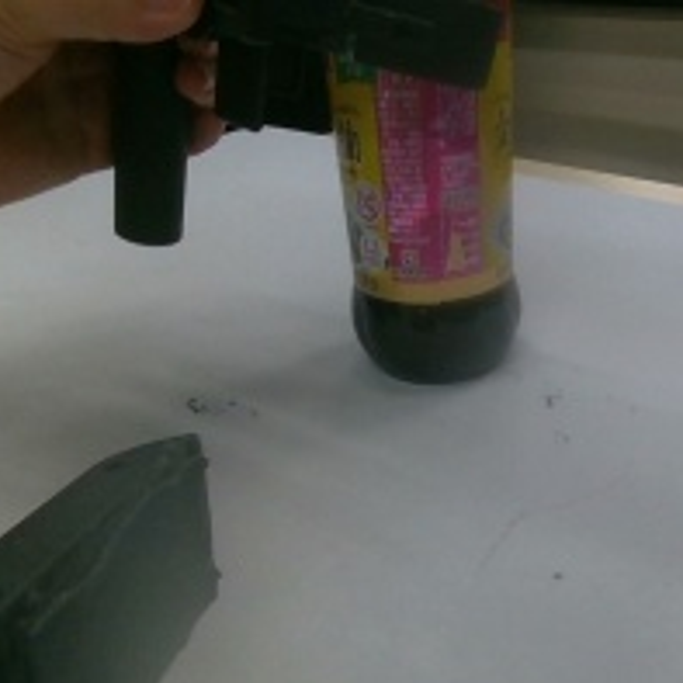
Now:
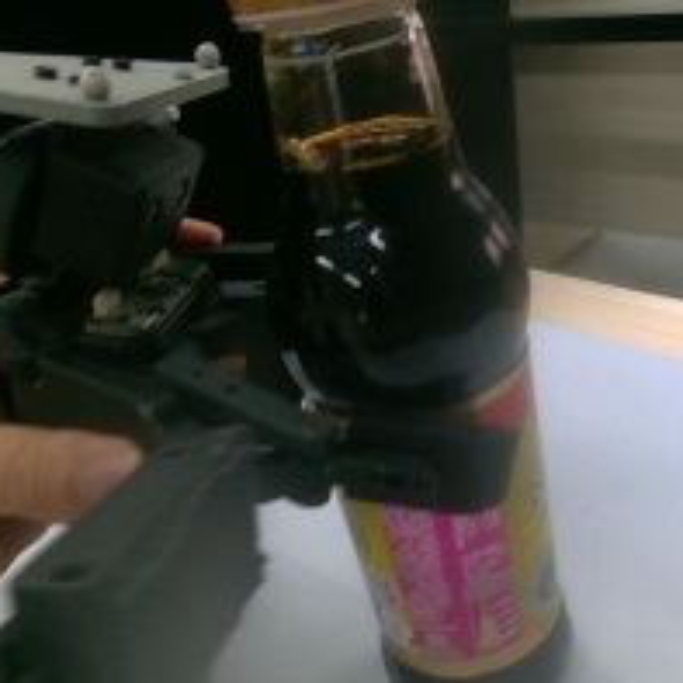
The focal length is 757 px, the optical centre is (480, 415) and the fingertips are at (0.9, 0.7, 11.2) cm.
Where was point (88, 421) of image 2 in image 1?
out of view
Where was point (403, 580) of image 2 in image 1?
[387, 184]
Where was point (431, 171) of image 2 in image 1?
out of view
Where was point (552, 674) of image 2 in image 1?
[501, 341]
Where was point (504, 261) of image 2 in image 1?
out of view
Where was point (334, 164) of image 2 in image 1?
out of view
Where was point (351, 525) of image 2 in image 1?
[345, 137]
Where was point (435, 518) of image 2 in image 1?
[423, 105]
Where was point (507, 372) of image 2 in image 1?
out of view
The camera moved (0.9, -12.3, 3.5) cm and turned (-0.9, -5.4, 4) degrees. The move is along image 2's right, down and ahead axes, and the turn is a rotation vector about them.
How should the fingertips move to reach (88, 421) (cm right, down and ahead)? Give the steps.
Match in image 1: out of view, so can't triangulate
Depth ≈ 16.6 cm
Right of the camera = (x - centre x) × depth / focal length = (88 - 480) × 16.6 / 757 = -8.6 cm
Down from the camera = (y - centre y) × depth / focal length = (421 - 415) × 16.6 / 757 = 0.1 cm
Offset = (right, down, depth) - fingertips = (-8.6, 0.1, 16.6) - (0.9, 0.7, 11.2) = (-9.5, -0.6, 5.4) cm
Is that point where the fingertips would close? no
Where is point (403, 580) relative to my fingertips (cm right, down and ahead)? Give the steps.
Match in image 1: (387, 184)
Lens distortion: small
Without the rotation = (387, 184) rotated by (0.9, 5.4, -4) degrees = (442, 177)
Shift in y = 177 - 580 = -403 px
Pixels from centre = 177 - 415 = -238 px
Depth = (focal length × move down - pixels from centre × move ahead) / shift = (757 × (-12.3) - (-238) × 3.5) / (-403) = (-9311.1 - (-833)) / (-403) = -8478.1 / (-403) = 21.0 cm
Right of the camera = (x - centre x) × depth / focal length = (403 - 480) × 21.0 / 757 = -2.1 cm
Down from the camera = (y - centre y) × depth / focal length = (580 - 415) × 21.0 / 757 = 4.6 cm
Offset = (right, down, depth) - fingertips = (-2.1, 4.6, 21.0) - (0.9, 0.7, 11.2) = (-3.0, 3.9, 9.8) cm
Is that point where the fingertips would close? no
